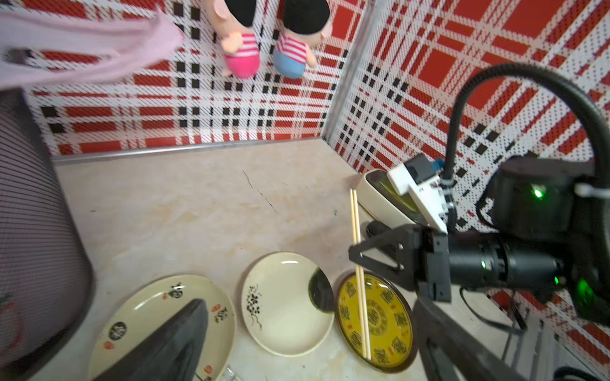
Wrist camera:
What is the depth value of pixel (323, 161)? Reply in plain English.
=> Estimated at 698 mm.
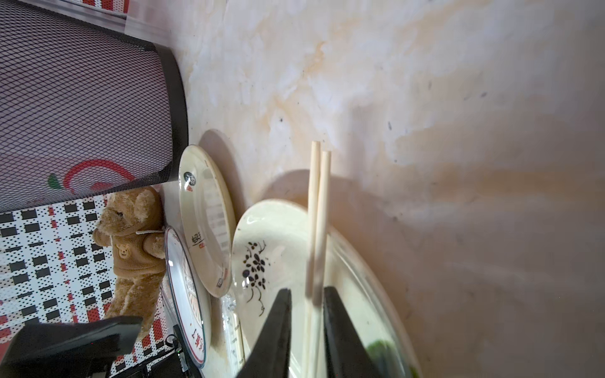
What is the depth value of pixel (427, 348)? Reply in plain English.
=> Estimated at 90 mm.
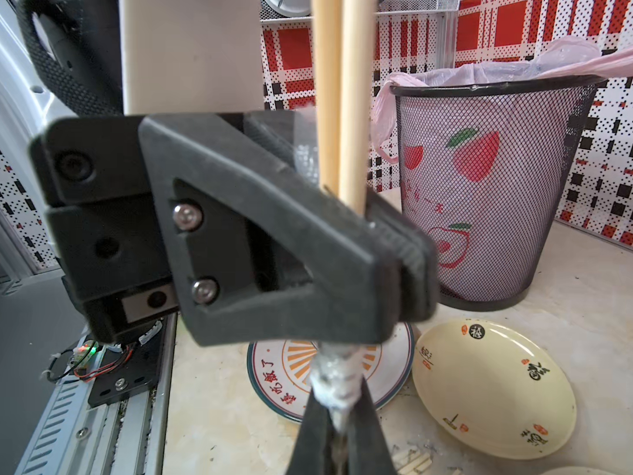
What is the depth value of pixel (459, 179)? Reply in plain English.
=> Estimated at 319 mm.
